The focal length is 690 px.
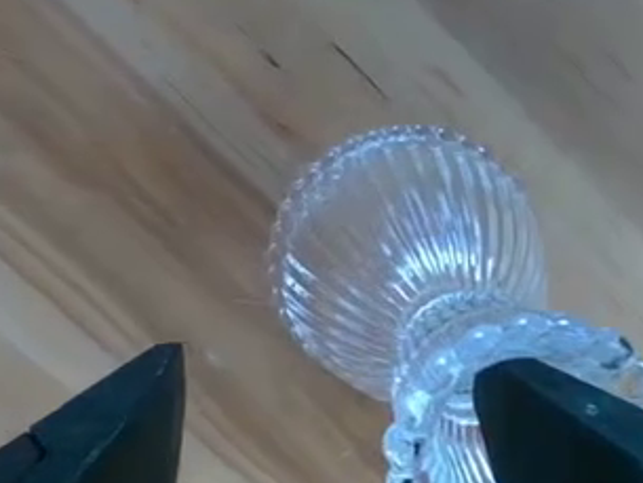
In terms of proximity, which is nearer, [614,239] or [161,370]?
[161,370]

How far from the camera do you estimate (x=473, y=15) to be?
0.163m

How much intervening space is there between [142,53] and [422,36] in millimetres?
67

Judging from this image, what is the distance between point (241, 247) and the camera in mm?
174

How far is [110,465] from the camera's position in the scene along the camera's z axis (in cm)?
6.8

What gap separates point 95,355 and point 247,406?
0.142 feet

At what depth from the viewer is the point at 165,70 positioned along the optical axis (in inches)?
6.34

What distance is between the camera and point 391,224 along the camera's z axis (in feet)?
0.544

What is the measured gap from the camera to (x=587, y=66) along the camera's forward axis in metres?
0.168

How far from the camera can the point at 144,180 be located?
16.8 centimetres

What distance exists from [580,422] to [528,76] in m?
0.110

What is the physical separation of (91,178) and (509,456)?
11.9 centimetres

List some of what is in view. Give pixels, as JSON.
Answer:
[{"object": "clear glass holder", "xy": [422, 302]}]

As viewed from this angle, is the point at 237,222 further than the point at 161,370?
Yes

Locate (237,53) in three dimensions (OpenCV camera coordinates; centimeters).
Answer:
(-2.0, -4.4, 16.1)

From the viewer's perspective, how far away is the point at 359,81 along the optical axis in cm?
16.5

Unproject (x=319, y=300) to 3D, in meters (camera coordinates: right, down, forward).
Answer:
(-0.001, 0.015, 0.172)
